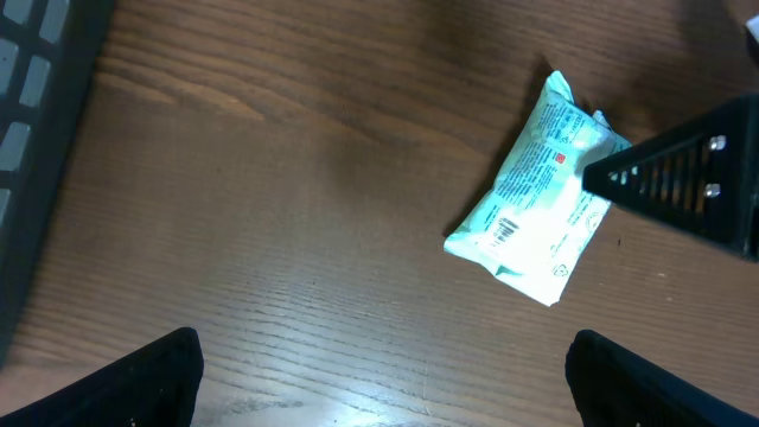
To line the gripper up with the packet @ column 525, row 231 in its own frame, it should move 9 centimeters right and 4 centimeters down.
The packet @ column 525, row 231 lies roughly 17 centimeters from the fingertips.
